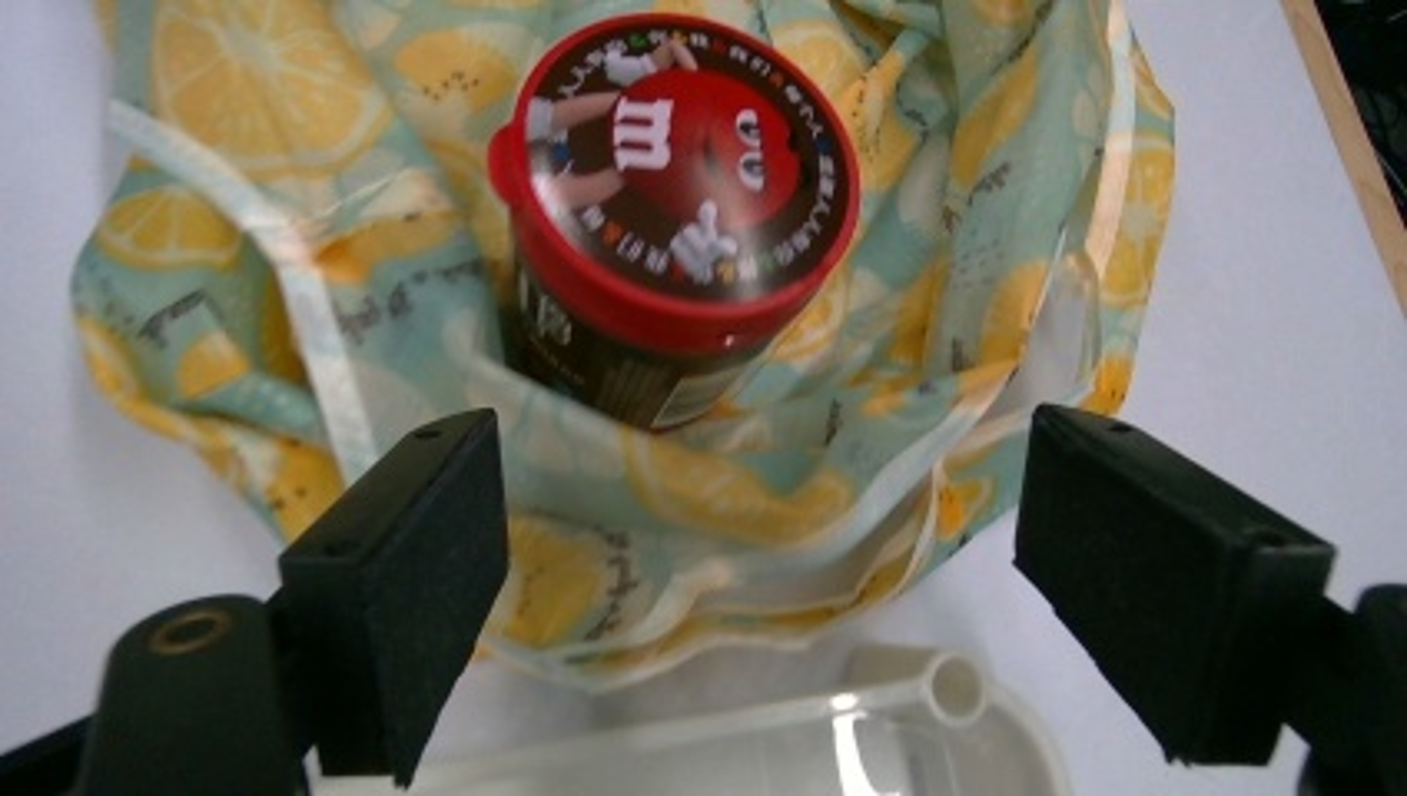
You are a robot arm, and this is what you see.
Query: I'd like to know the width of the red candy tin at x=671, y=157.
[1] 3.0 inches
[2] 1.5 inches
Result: [1]
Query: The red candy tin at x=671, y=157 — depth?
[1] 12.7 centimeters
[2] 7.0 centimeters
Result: [1]
